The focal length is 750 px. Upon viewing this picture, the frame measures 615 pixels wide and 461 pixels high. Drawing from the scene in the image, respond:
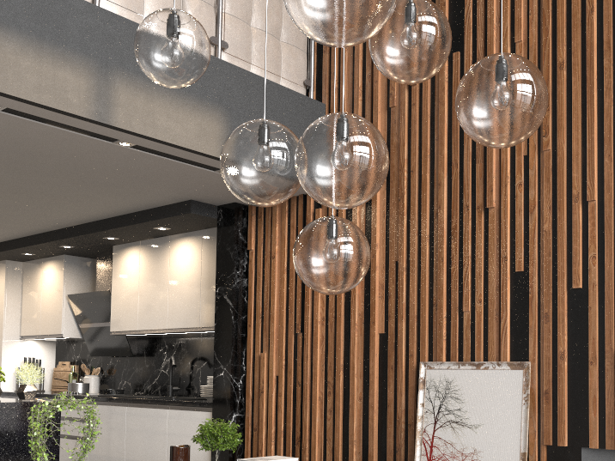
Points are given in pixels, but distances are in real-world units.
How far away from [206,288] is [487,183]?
105 inches

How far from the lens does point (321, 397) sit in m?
5.01

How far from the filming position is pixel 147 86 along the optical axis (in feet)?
14.1

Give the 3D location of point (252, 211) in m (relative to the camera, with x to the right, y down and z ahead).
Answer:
(-0.41, -0.13, 5.73)

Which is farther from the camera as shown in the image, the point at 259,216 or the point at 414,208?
the point at 259,216

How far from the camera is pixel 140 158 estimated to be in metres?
4.67

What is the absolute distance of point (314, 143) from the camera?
72.9 inches

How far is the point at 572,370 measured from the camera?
3860mm

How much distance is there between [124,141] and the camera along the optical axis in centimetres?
436

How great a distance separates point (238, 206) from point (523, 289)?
7.88ft

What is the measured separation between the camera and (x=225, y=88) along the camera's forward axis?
471 centimetres

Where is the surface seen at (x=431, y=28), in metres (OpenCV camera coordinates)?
(0.34, -0.55, 2.14)

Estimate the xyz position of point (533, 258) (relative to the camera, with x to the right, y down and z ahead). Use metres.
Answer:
(1.25, 0.15, 4.11)

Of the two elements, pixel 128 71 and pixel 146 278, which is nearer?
pixel 128 71

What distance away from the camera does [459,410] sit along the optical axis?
4.21m

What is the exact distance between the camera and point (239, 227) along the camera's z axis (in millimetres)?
5719

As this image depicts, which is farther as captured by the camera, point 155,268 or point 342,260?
point 155,268

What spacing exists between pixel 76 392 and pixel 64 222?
162cm

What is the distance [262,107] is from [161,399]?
8.51ft

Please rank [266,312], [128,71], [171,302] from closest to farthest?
[128,71] < [266,312] < [171,302]

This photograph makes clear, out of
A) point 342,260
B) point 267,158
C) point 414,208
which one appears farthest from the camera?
point 414,208

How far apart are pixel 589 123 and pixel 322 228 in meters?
2.35

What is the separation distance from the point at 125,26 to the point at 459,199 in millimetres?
2093
